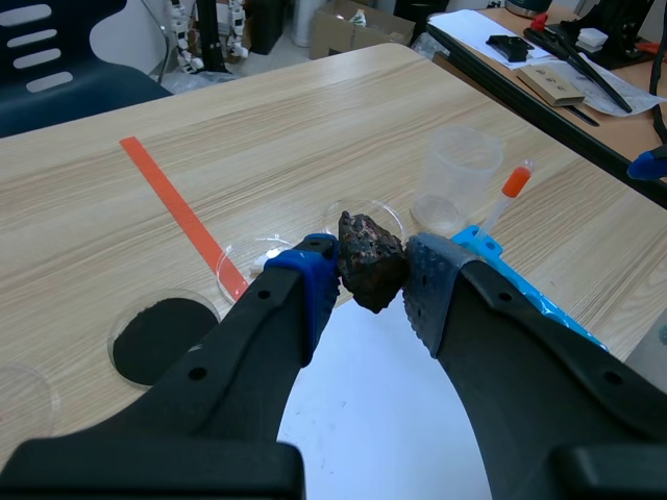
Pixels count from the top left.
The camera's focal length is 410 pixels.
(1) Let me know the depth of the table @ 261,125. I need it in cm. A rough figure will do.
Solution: around 53 centimetres
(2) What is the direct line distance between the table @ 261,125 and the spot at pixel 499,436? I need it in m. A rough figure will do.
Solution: around 0.50 metres
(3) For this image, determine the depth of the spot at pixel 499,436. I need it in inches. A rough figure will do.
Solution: around 4 inches
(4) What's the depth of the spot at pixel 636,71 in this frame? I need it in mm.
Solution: around 865 millimetres
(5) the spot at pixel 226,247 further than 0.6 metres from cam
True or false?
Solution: false
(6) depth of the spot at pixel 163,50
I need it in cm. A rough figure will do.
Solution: around 179 centimetres
